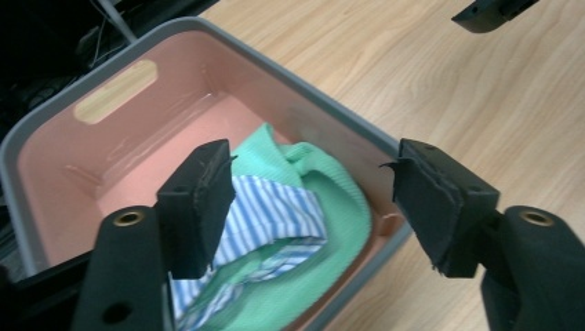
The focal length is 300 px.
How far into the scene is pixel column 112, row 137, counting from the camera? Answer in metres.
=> 0.292 metres
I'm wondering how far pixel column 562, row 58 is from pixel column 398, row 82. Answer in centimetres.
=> 14.4 centimetres
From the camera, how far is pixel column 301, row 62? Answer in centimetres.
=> 34.1 centimetres
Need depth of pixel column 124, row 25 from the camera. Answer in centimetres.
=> 146.3 centimetres
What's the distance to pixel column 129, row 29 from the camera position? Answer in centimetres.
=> 148.6 centimetres
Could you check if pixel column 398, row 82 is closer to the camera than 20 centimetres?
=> No
